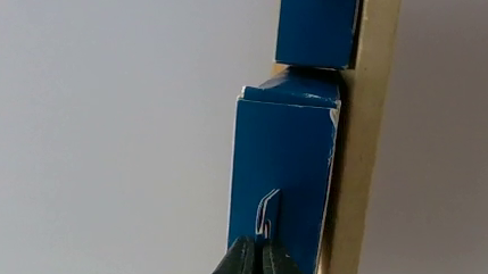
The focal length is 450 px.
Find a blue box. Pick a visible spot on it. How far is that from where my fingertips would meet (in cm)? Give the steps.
Where the fingertips would meet: at (251, 243), depth ≈ 14.9 cm
Blue box: at (287, 119), depth ≈ 14.3 cm
Ahead = object depth - fingertip depth = 14.3 - 14.9 = -0.6 cm
Right of the fingertips ≈ 1.1 cm
Down from the fingertips ≈ -4.0 cm
Straight-line distance = √(ahead² + right² + down²) = √((-0.6)² + 1.1² + (-4.0)²) = 4.2 cm
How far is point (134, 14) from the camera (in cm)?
43.2
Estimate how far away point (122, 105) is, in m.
0.457
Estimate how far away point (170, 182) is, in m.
0.477
